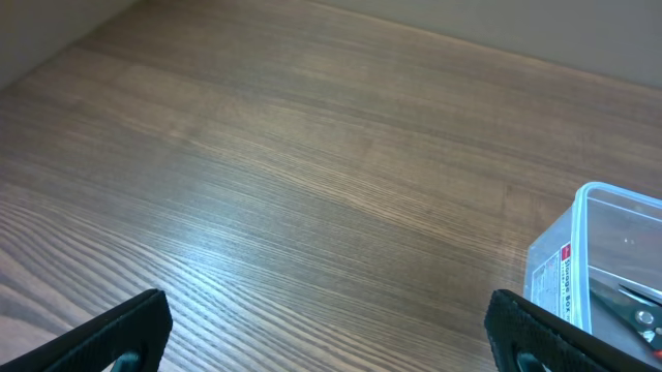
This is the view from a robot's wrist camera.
How much more forward travel do the fingers need to be level with the container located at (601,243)? A rough figure will do. Roughly 20 centimetres.
State whether the container appears left or right of the gripper. From what I can see, right.
